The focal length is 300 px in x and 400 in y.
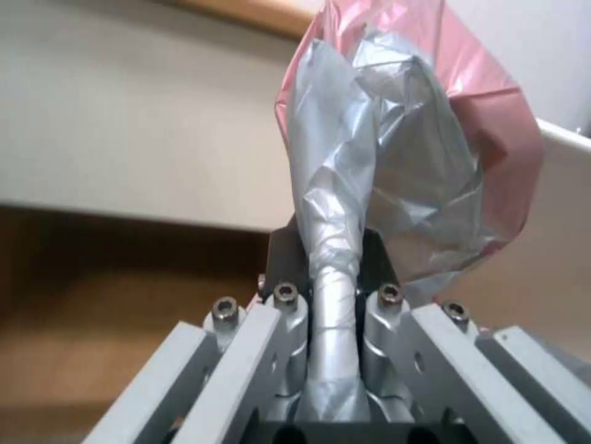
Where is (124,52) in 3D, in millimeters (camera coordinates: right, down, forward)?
(-127, -93, 220)

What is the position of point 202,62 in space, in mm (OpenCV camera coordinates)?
(-72, -92, 232)

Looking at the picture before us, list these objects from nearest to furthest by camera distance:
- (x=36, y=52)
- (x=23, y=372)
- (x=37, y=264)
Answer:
(x=36, y=52)
(x=23, y=372)
(x=37, y=264)

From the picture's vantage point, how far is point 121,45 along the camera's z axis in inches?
8.58

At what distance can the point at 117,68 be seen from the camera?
0.733ft

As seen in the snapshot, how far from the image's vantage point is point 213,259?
576 mm

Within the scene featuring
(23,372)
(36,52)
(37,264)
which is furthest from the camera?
(37,264)

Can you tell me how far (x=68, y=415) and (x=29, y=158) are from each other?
0.839 feet

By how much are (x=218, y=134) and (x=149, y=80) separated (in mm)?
60

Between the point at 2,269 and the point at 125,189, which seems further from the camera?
the point at 2,269

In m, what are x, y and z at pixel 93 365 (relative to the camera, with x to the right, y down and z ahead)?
(-0.262, 0.142, 0.383)

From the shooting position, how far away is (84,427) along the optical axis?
1.198 ft

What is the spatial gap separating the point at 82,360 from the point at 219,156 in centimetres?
30.2

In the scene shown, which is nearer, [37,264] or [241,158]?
[241,158]

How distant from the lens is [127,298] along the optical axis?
474 millimetres

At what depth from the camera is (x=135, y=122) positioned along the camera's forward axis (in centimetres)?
24.1

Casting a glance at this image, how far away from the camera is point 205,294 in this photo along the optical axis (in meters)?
0.52

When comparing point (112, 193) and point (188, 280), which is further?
point (188, 280)

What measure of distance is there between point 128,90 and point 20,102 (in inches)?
3.09

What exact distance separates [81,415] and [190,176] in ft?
0.94

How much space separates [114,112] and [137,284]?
324mm

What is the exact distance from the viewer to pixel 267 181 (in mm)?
285

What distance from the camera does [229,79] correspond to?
24.1 cm
